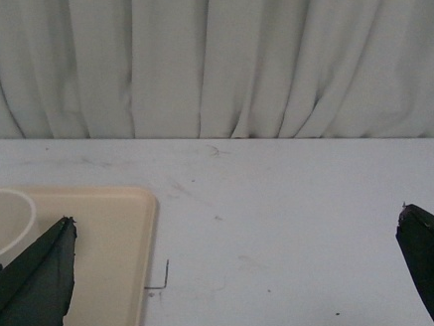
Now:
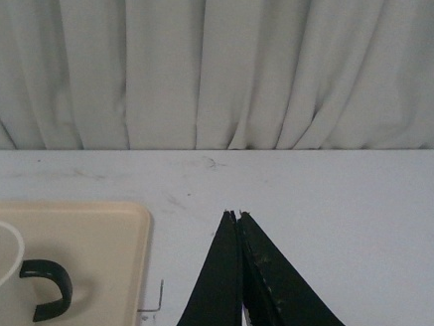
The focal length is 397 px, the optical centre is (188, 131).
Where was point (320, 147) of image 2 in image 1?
[321, 136]
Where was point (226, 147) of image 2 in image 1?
[229, 136]
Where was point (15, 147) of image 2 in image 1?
[23, 136]
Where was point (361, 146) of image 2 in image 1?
[361, 135]
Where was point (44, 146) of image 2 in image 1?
[51, 135]
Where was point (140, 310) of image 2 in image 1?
[147, 287]
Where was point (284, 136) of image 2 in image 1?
[286, 125]
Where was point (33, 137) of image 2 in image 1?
[41, 126]
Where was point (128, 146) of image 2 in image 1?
[133, 135]
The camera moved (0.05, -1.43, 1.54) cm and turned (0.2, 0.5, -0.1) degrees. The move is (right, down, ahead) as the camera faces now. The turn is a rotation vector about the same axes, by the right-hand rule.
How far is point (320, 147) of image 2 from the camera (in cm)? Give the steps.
Same point in image 1: (321, 136)
Lens distortion: small
With the camera's turn undone = (321, 136) rotated by (-0.2, -0.5, 0.1) degrees = (317, 138)
Parallax in y = 138 − 147 = -9 px, too small to triangulate
Depth ≈ 60.7 cm
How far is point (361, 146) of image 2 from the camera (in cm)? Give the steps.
Same point in image 1: (361, 135)
Lens distortion: small
With the camera's turn undone = (361, 135) rotated by (-0.2, -0.5, 0.1) degrees = (357, 137)
Parallax in y = 137 − 146 = -9 px, too small to triangulate
Depth ≈ 60.5 cm
